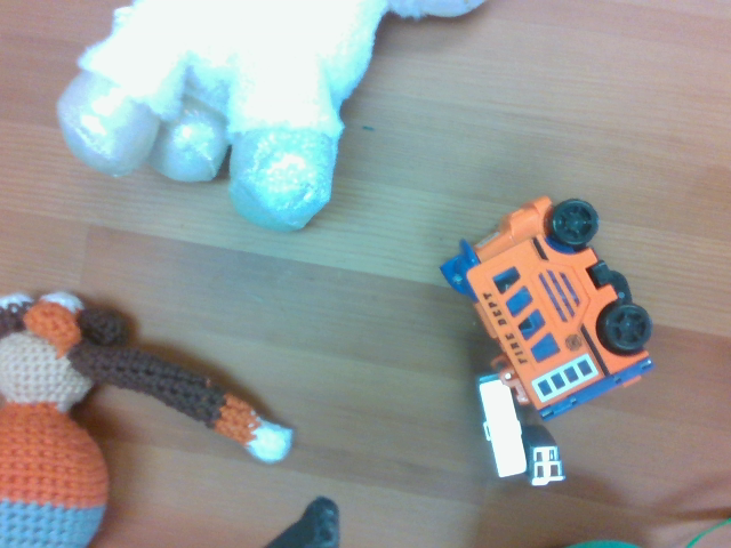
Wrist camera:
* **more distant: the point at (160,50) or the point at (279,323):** The point at (279,323).
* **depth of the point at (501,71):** 33.1 cm.
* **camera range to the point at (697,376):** 32.8 cm.
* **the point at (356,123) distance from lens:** 33.3 cm.
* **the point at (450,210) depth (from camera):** 33.2 cm.
